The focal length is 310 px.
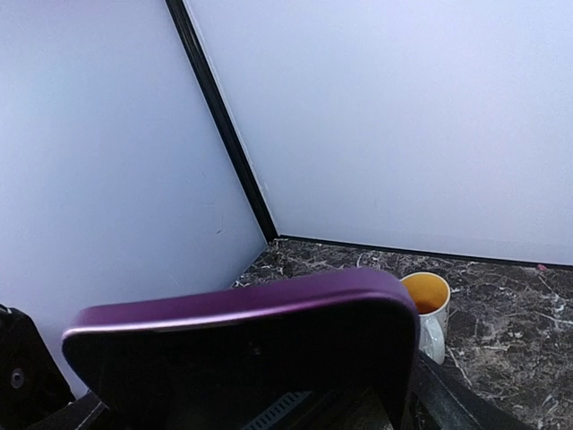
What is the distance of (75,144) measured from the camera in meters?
0.497

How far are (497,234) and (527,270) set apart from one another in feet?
0.335

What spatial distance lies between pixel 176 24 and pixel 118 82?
232mm

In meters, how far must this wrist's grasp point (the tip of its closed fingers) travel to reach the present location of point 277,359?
0.051

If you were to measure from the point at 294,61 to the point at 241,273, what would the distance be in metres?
0.583

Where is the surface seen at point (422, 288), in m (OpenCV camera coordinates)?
(0.228, 0.114, 0.442)

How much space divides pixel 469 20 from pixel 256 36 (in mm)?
427

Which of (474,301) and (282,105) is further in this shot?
(282,105)

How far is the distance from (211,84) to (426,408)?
0.787 m

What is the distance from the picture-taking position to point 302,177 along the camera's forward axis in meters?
0.750

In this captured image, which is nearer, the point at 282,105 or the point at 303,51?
the point at 303,51

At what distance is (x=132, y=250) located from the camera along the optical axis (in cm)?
60.9

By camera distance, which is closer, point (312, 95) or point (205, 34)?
point (312, 95)

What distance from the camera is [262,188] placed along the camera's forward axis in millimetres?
858

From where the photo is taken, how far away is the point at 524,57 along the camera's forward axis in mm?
326

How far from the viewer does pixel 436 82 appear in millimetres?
443

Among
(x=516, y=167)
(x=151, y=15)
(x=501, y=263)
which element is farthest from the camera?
(x=151, y=15)

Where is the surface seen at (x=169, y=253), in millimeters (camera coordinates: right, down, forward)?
(-254, 89, 684)

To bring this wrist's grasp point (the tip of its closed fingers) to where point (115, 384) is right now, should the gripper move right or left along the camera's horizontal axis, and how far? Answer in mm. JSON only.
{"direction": "left", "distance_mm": 35}

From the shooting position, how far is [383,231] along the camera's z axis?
693 mm

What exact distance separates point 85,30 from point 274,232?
2.445 ft

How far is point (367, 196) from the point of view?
667 millimetres

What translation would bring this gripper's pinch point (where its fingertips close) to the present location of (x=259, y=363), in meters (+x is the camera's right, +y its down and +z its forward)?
(-0.004, -0.026, -0.043)

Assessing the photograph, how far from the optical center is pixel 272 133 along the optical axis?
723 millimetres

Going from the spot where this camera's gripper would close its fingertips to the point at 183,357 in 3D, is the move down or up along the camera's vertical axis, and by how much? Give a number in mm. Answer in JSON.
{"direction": "up", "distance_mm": 27}

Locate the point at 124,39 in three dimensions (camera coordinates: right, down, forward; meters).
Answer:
(-0.341, -0.391, 0.548)

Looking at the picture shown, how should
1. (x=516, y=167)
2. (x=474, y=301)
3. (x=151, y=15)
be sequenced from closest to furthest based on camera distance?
(x=516, y=167) < (x=474, y=301) < (x=151, y=15)
